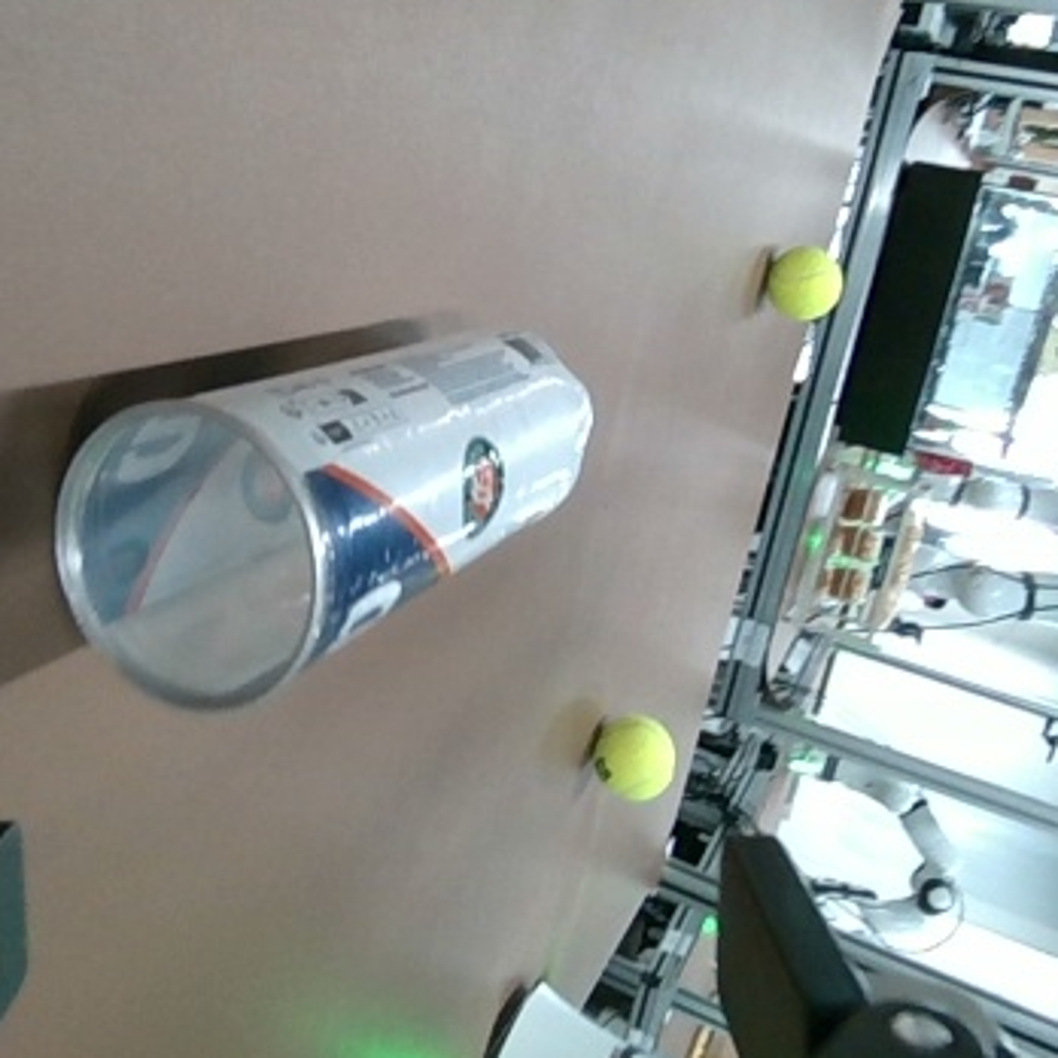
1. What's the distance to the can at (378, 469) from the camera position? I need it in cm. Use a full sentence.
In this image, the depth of the can at (378, 469) is roughly 29.5 cm.
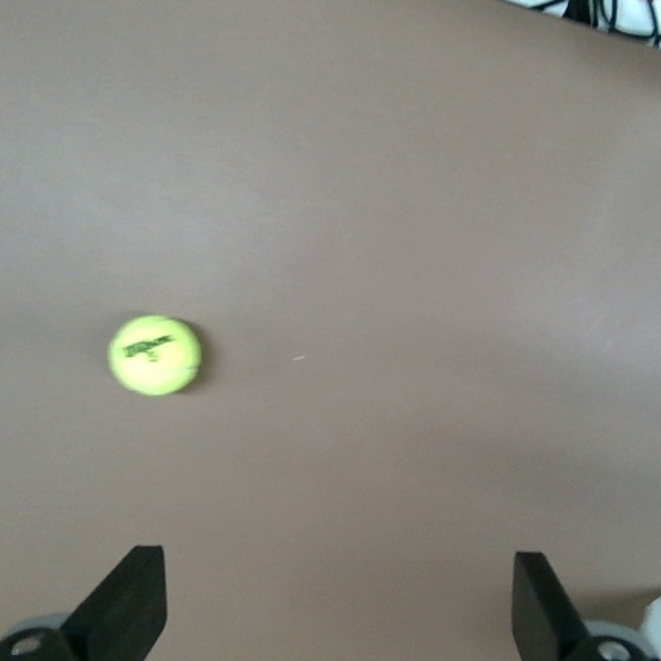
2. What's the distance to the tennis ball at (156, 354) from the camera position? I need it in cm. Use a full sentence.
In this image, the depth of the tennis ball at (156, 354) is roughly 48.6 cm.
